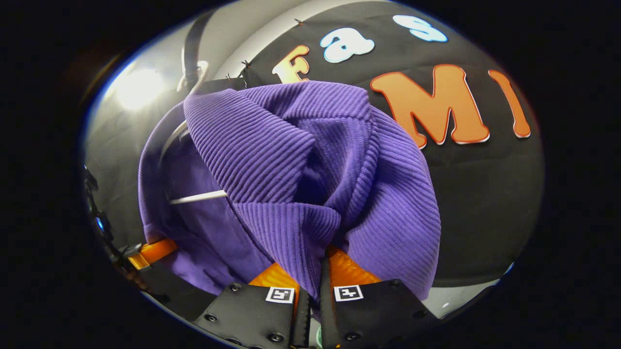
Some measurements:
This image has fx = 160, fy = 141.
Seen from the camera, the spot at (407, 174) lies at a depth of 84 millimetres.
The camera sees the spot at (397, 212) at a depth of 86 millimetres.
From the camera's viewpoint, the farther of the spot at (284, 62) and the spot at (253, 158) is the spot at (284, 62).
